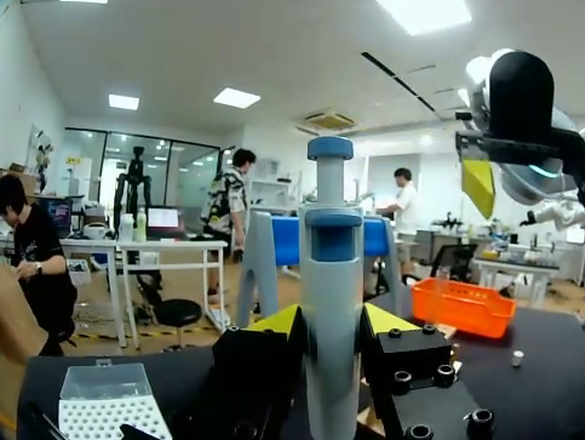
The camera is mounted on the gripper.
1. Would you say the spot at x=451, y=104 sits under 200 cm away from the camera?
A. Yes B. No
B. No
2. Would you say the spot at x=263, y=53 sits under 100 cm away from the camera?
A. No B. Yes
A. No
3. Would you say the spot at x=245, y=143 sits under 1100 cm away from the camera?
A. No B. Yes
B. Yes
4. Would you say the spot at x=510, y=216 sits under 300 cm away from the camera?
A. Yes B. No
B. No
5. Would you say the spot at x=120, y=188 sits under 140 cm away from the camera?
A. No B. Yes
A. No
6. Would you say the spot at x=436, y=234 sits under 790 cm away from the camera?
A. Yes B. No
A. Yes
